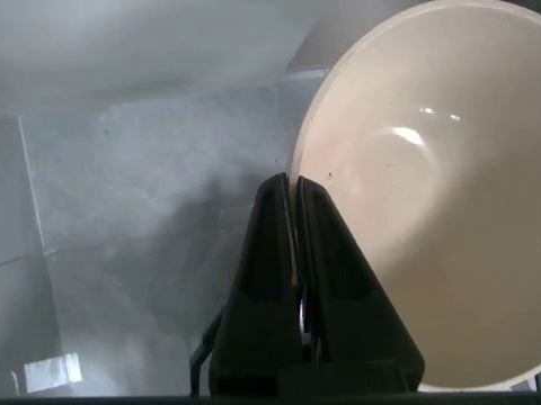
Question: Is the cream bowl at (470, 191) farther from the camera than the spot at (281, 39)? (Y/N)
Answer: N

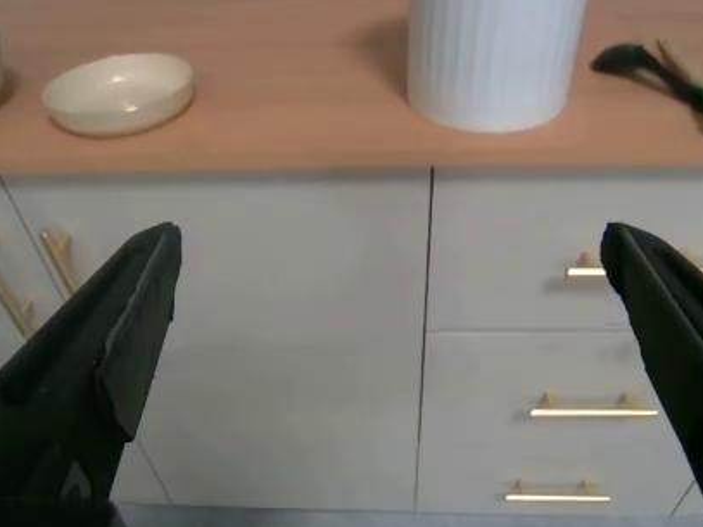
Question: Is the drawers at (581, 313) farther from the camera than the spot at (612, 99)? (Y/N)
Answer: Y

